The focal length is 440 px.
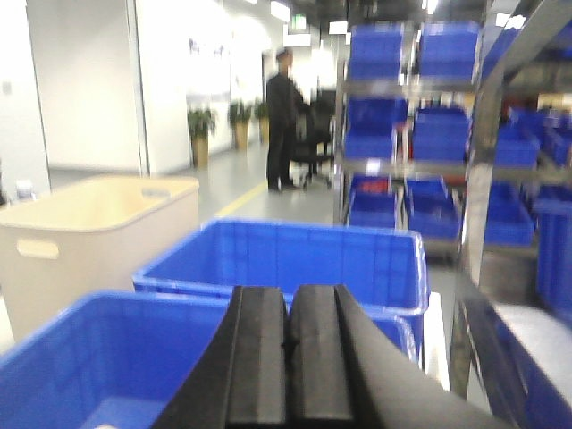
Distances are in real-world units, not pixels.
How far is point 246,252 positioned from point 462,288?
1.388 ft

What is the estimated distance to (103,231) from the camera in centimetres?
66.3

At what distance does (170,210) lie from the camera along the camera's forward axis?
2.728 ft

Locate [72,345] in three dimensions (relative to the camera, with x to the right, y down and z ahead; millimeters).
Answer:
(-261, 181, 560)

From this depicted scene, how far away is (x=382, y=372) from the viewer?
8.2cm

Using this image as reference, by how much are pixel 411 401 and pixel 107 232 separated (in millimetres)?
660

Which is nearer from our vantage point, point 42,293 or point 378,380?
point 378,380

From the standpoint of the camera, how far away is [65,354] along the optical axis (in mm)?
548

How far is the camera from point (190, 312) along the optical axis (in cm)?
58.0

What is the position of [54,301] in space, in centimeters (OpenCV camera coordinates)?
(-36.2, 16.1, 71.5)

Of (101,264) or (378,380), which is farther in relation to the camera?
(101,264)

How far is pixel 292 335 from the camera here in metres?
0.113

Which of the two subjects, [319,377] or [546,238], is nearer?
[319,377]

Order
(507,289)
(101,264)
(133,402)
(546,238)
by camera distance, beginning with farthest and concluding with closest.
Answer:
1. (507,289)
2. (546,238)
3. (101,264)
4. (133,402)

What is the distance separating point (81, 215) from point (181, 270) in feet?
1.055

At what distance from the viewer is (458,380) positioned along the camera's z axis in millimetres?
862

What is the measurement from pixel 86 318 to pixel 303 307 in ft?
1.831

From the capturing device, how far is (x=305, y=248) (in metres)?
0.894

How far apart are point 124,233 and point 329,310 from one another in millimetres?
649

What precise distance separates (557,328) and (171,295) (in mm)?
613

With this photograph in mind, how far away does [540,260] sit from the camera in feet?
2.534

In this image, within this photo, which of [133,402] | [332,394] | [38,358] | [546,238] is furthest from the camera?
[546,238]

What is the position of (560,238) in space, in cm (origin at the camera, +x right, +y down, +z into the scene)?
(44.1, 5.8, 70.3)
